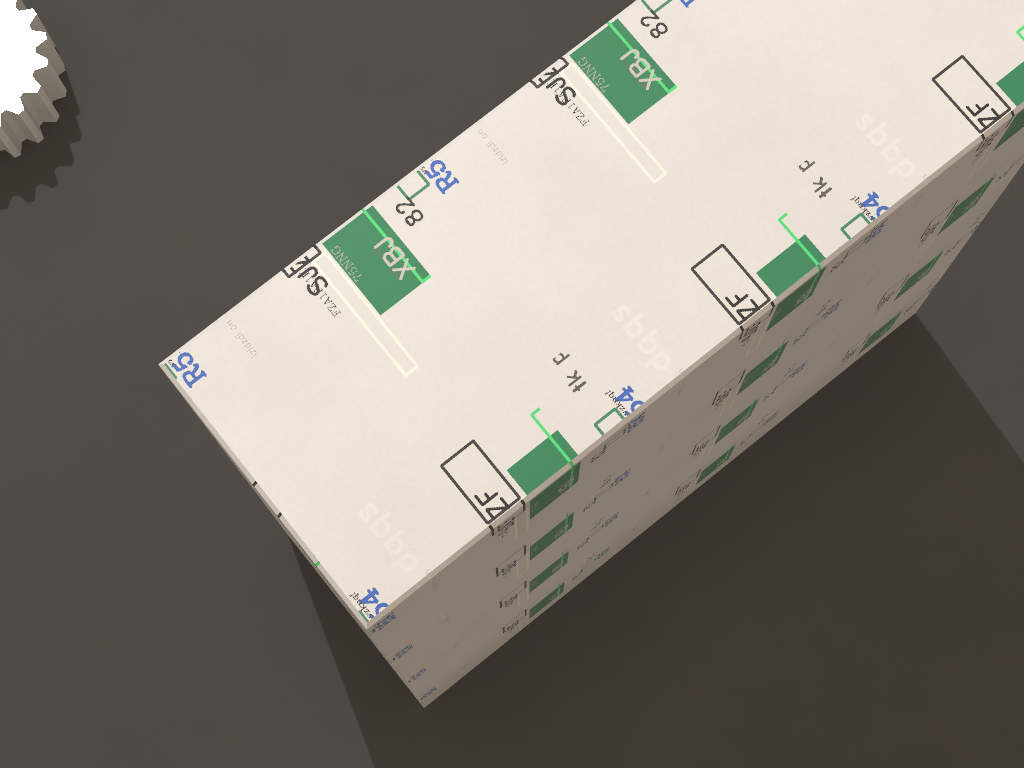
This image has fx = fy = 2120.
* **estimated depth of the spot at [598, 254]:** 14.3 inches
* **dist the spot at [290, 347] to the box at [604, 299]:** 2.1 inches
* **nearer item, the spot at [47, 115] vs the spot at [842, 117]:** the spot at [842, 117]
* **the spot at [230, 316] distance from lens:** 14.2 inches
